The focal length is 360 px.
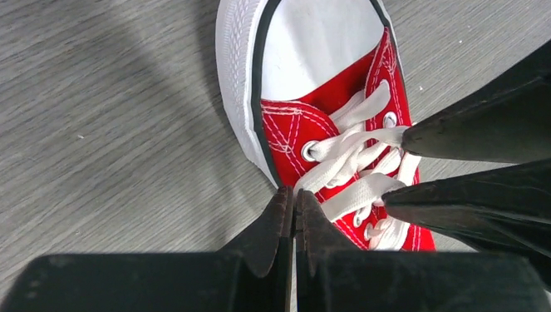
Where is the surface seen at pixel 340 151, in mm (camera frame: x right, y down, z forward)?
(27, -2, 150)

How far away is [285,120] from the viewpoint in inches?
5.52

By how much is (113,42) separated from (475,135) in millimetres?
142

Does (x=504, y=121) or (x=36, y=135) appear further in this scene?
(x=36, y=135)

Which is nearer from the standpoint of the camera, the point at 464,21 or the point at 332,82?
the point at 332,82

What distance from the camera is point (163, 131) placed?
0.534ft

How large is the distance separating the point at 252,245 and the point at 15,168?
0.11 m

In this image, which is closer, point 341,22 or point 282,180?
point 341,22

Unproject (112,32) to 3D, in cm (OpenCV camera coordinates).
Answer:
(-6.3, -4.8, 14.1)

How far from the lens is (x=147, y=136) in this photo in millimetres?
161

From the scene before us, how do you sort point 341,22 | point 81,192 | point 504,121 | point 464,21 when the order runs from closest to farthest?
point 504,121 → point 341,22 → point 81,192 → point 464,21

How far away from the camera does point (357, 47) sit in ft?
0.47

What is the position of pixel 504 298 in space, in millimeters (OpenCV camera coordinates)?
(20, 13, 30)

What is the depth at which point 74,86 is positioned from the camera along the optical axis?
142mm

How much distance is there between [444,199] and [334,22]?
0.07 metres

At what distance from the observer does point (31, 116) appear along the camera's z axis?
0.14 metres

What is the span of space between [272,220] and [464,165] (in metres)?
0.24

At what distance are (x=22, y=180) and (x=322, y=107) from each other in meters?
0.12

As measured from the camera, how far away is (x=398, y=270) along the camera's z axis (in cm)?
3.3

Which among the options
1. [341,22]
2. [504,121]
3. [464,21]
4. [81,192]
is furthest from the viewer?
[464,21]

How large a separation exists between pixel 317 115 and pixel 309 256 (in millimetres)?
75

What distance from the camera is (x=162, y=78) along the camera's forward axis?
0.15 meters

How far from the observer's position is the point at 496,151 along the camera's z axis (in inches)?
5.13
